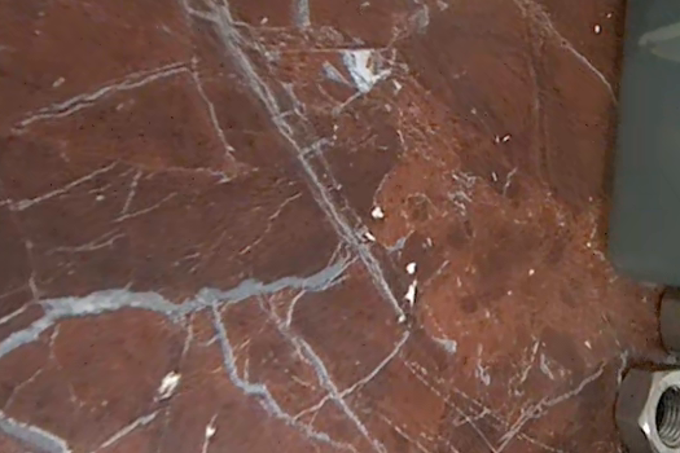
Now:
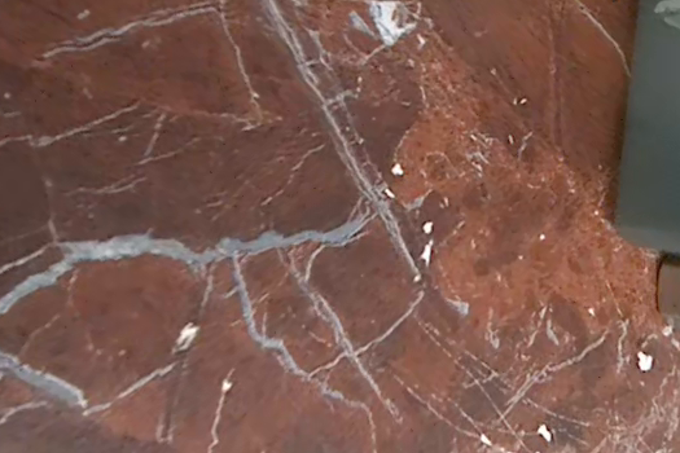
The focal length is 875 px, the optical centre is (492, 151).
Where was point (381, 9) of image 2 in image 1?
[355, 58]
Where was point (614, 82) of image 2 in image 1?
[602, 113]
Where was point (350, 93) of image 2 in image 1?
[326, 141]
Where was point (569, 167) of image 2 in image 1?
[557, 201]
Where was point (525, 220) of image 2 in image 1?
[512, 256]
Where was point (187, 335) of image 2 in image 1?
[168, 384]
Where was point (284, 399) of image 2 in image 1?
[268, 442]
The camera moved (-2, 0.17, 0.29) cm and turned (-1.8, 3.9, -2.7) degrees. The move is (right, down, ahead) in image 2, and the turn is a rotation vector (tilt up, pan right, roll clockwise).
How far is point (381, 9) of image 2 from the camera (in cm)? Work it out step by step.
Same point in image 1: (355, 58)
Lens distortion: small, but non-square pixels can throw off triangulation
Depth ~ 20.4 cm
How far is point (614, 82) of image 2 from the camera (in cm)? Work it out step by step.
Same point in image 1: (602, 113)
Lens distortion: small
Without the rotation = (602, 113) rotated by (1.8, -3.9, 2.7) degrees = (544, 90)
Disparity in x = 544 - 614 = -70 px
Pixels from centre = 544 - 492 = 52 px
Depth = (focal length * move right - pixels from centre * move ahead) / disparity = (875 * (-2) - 52 * 0.29) / (-70) = (-1750 - 15.08) / (-70) = -1765.08 / (-70) = 25.2 cm
